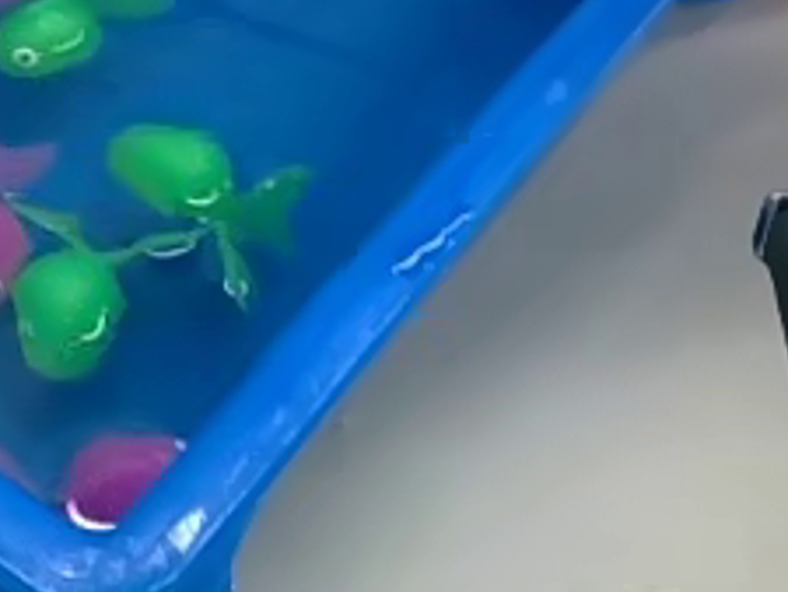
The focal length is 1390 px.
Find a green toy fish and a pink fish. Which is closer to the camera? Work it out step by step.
Green toy fish: at (173, 166), depth ≈ 24.7 cm
Pink fish: at (117, 464), depth ≈ 22.0 cm
Comparison: 22.0 < 24.7
Closer to the camera: pink fish
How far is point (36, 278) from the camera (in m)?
0.23
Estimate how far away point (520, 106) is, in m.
0.20
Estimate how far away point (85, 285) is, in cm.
23.1
